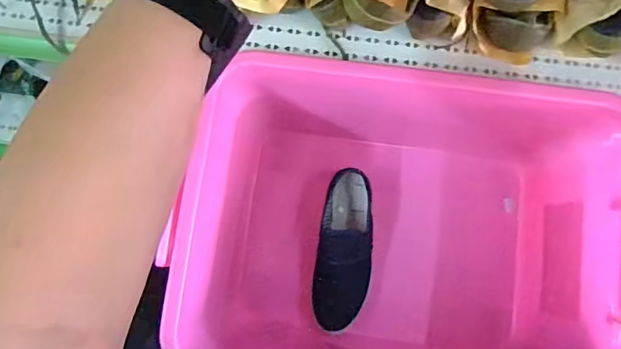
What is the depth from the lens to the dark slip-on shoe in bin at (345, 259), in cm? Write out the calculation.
Edge pixels: (357, 169), (333, 332)
Physical size across the view ≈ 27.2 cm
Apparent size = sqrt((357 - 333)^2 + (332 - 169)^2) = 165 px
Focal length ≈ 500 px
Depth = focal length * physical size / apparent size = 500 * 27.2 / 165 = 82.4 cm
